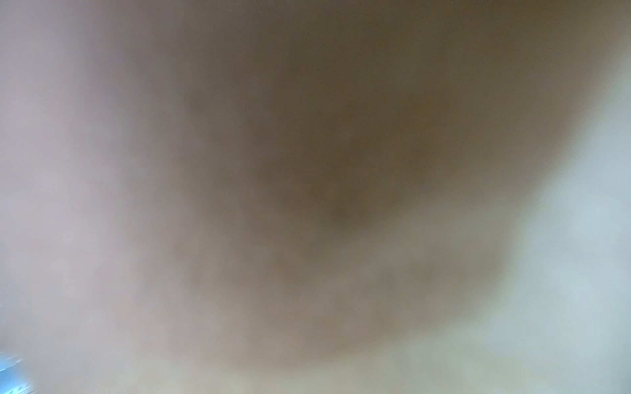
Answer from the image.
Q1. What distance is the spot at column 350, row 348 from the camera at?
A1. About 1.4 inches.

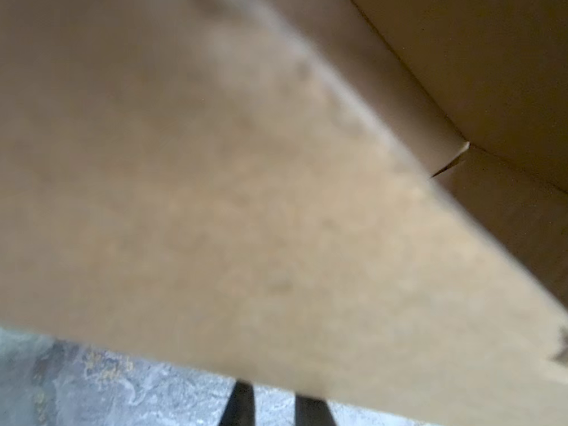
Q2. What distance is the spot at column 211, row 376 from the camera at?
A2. About 6.2 inches.

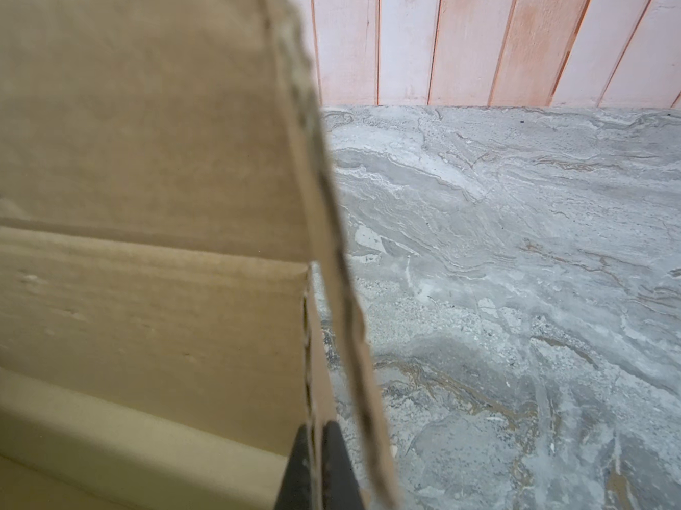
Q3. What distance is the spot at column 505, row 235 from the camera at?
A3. About 12.2 inches.

